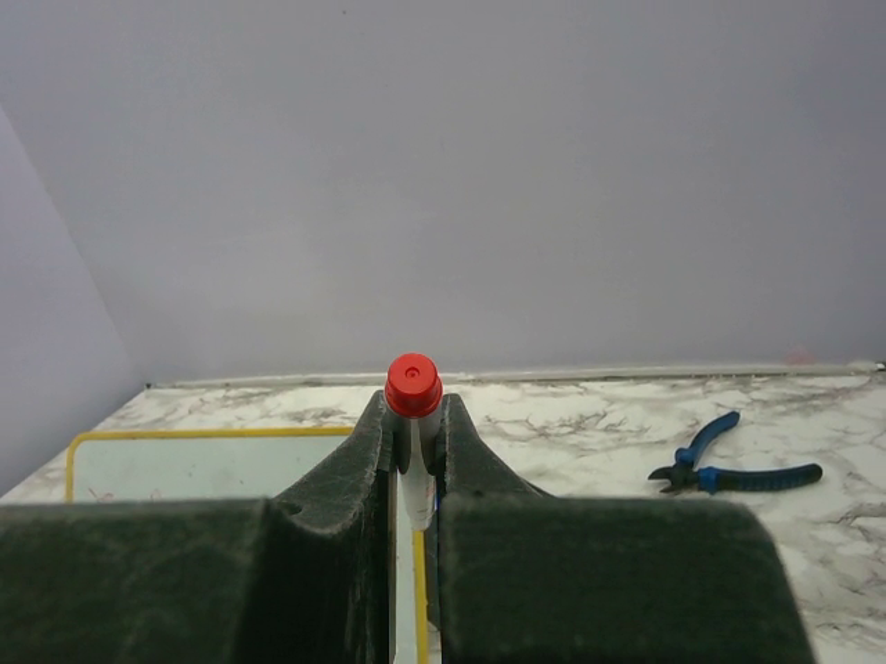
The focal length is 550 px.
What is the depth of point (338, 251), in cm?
78.5
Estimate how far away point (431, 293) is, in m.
0.780
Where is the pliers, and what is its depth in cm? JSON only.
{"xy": [709, 477], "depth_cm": 50.7}
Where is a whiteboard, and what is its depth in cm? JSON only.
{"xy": [247, 462], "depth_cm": 38.5}
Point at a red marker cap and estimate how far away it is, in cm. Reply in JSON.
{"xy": [413, 388], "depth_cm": 9.7}
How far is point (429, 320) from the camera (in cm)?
80.0
